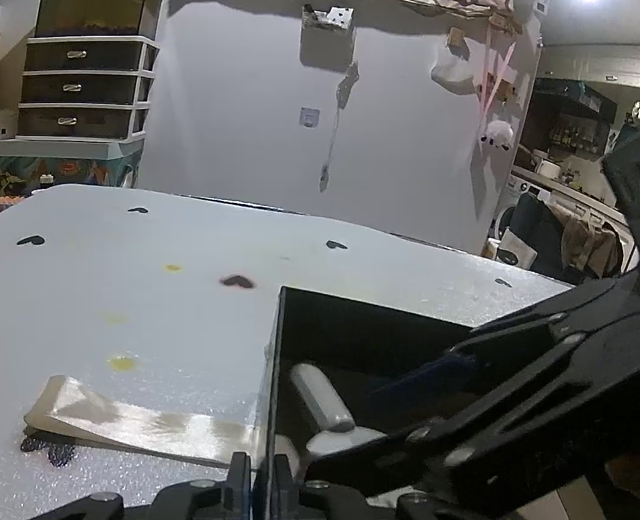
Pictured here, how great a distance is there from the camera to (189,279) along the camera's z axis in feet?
1.28

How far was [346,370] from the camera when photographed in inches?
10.11

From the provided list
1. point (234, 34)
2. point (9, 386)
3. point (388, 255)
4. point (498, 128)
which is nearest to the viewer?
point (9, 386)

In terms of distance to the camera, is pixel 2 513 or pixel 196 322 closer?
pixel 2 513

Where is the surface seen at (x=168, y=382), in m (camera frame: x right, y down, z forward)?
(-0.089, 0.071, 0.249)

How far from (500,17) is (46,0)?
128.8cm

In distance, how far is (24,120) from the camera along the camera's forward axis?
99.8cm

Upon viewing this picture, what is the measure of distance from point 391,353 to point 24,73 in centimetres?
121.7

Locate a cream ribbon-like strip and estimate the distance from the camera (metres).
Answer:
(141, 419), 0.210 metres

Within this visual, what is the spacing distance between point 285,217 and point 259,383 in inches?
15.49

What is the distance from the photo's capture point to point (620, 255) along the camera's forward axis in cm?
128.7

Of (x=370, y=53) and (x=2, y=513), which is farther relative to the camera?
(x=370, y=53)

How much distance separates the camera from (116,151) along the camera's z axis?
1.05 meters

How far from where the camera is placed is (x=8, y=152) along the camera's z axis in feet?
3.13

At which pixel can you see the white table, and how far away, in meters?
(19, 291), 0.303 meters

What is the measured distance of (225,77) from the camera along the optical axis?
4.127 ft

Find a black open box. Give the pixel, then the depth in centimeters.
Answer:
[360, 328], 24.7 centimeters

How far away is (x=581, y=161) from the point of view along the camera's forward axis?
121.41 inches

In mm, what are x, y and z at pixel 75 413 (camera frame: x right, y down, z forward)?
(-123, 73, 194)

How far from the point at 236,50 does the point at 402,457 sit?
4.358ft
